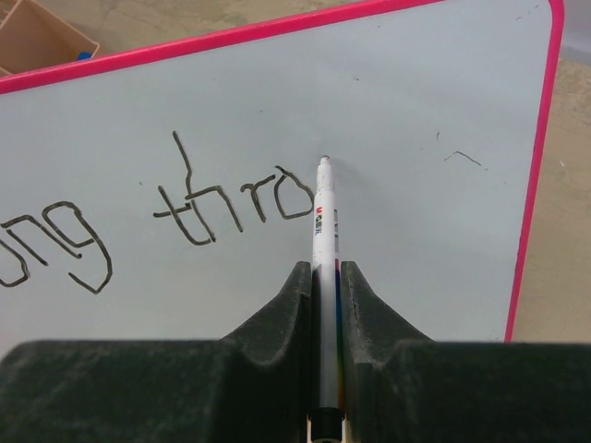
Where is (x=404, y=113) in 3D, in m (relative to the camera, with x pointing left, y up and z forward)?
(-0.055, 0.054, 0.198)

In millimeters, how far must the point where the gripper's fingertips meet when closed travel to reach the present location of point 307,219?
81

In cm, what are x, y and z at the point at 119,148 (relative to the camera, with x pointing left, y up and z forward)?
(8.3, 3.5, 19.8)

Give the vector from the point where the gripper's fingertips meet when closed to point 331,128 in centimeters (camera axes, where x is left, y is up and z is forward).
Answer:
(-0.6, 6.4, 5.0)

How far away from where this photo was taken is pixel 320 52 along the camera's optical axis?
18.0cm

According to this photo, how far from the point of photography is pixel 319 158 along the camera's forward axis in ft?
0.682

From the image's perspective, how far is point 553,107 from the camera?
43.4cm

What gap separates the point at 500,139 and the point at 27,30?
49.1cm

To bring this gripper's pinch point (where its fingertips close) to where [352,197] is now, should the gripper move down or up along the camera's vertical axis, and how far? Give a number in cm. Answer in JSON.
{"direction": "up", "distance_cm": 3.1}

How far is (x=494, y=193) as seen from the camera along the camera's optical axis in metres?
0.228

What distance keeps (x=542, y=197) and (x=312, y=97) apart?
329mm

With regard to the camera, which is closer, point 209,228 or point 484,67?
point 484,67

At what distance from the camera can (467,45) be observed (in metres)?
0.182

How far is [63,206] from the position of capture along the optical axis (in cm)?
21.2

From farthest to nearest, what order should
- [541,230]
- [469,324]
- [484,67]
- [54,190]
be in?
[541,230]
[469,324]
[54,190]
[484,67]

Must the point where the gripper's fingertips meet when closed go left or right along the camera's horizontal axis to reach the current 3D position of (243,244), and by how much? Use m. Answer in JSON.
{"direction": "left", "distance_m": 0.041}

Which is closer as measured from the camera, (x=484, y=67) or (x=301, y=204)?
(x=484, y=67)

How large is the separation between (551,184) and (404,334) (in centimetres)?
41.5

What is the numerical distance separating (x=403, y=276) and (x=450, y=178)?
74 millimetres

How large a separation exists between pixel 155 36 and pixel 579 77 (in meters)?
0.520

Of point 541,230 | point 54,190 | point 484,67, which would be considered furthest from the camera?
point 541,230

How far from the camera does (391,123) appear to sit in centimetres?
20.0

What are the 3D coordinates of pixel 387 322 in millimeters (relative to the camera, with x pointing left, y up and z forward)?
(-20, -22, 86)

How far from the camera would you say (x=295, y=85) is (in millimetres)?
187

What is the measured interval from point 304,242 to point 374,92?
0.304ft

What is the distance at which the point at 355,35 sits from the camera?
0.580 ft

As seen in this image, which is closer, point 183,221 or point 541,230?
point 183,221
